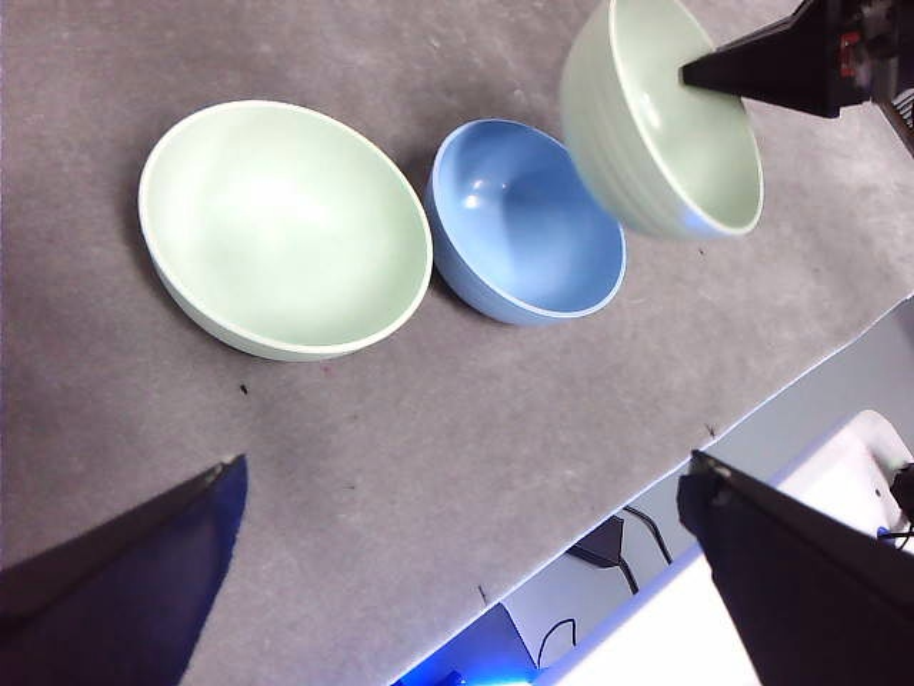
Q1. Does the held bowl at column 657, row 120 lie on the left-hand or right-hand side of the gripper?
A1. right

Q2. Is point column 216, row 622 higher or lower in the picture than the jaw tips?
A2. lower

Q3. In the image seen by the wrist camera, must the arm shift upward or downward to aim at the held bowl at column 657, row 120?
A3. up

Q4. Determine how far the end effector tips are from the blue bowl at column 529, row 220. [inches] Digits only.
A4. 13.0

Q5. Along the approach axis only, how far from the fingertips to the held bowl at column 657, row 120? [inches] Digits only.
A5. 11.9

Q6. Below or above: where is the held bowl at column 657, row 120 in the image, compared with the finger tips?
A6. above

